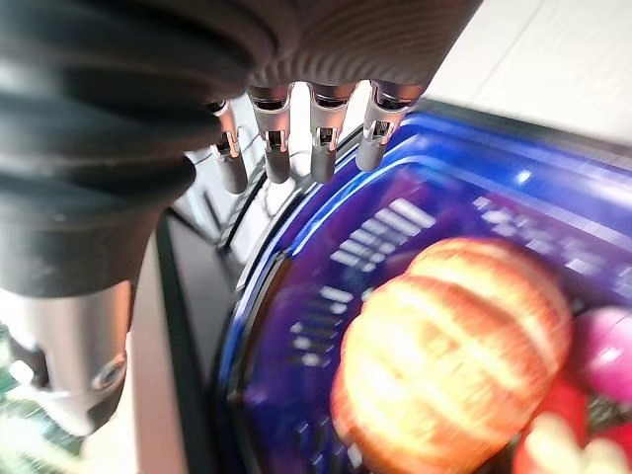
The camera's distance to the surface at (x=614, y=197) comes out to 6 inches.
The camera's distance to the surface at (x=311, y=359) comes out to 12 inches.
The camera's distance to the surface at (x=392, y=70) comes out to 3 inches.
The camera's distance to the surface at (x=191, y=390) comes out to 10 inches.
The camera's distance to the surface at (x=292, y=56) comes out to 3 inches.
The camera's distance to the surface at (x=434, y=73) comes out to 4 inches.
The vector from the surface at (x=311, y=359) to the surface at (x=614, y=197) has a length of 10 inches.
